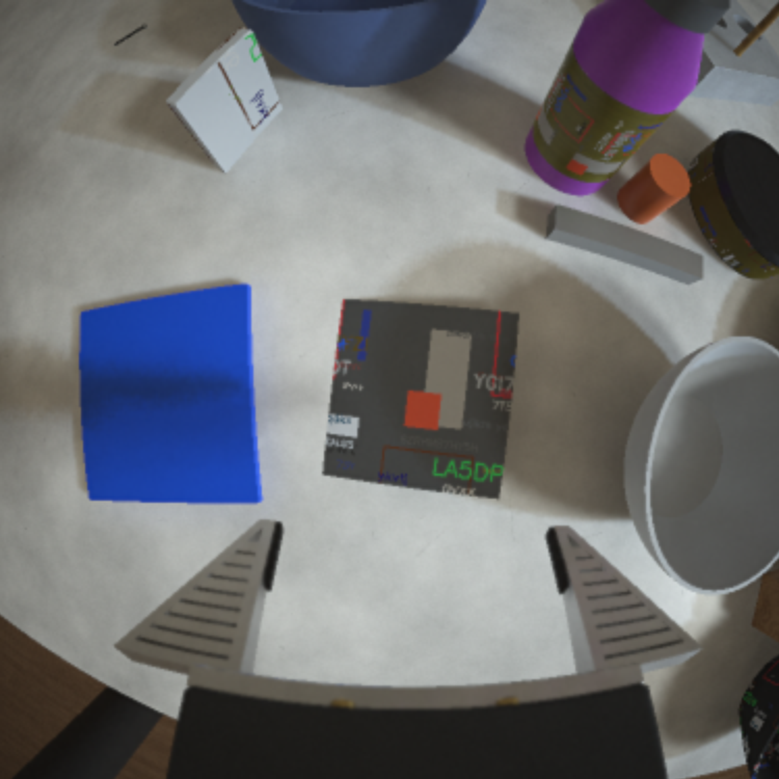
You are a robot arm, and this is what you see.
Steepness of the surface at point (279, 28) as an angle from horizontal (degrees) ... 87
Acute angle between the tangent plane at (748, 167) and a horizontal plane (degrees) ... 0
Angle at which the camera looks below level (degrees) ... 88
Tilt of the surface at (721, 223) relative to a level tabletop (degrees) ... 89
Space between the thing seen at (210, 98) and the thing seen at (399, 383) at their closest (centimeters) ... 9.4
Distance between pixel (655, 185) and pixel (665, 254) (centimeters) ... 3.5
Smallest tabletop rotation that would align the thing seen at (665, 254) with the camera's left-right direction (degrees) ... 11
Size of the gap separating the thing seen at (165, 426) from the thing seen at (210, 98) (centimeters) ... 6.3
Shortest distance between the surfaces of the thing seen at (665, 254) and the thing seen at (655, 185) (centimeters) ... 1.2
